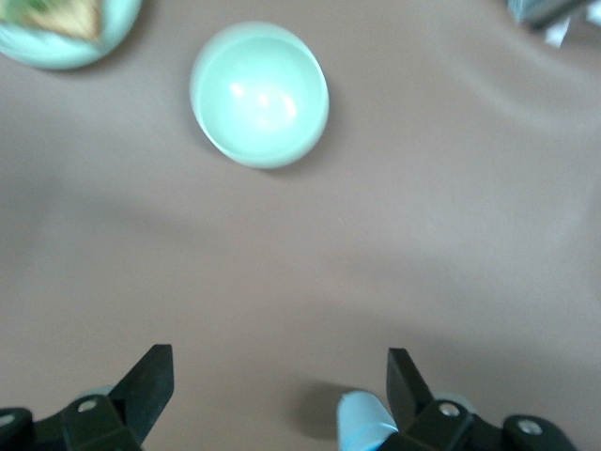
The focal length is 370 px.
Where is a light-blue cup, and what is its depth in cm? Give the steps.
Position in the image: (259, 98)
Opposite edges: (191, 95), (328, 95)
Apparent size = 328 − 191 = 137 px
Real size ≈ 13.9 cm
Depth = focal length × real size ÷ apparent size = 370 × 13.9 ÷ 137 = 37.5 cm
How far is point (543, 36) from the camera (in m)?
0.433
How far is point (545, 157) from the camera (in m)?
0.453
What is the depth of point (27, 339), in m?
0.439
